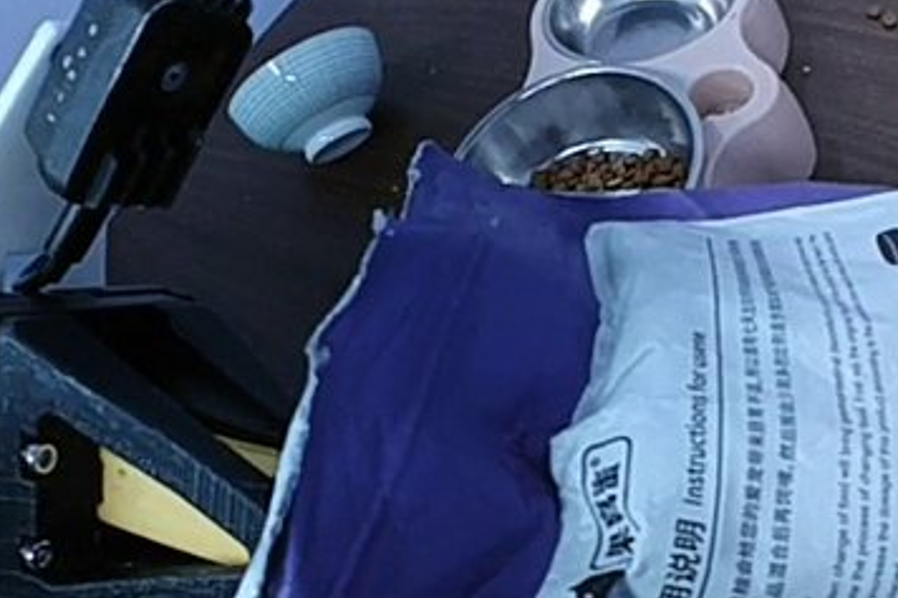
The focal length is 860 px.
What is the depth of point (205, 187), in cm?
63.5
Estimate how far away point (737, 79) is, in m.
0.41
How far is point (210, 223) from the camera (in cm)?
60.7
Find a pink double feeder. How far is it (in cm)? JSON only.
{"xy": [740, 84], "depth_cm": 41.3}
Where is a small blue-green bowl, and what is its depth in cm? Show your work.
Location: (303, 97)
Endpoints: (254, 143), (382, 57)
Span in pixels = sqrt((382 - 254)^2 + (143 - 57)^2) = 154 px
True span ≈ 10.1 cm
Distance = focal length * true span / span in pixels = 860 * 10.1 / 154 = 56.4 cm
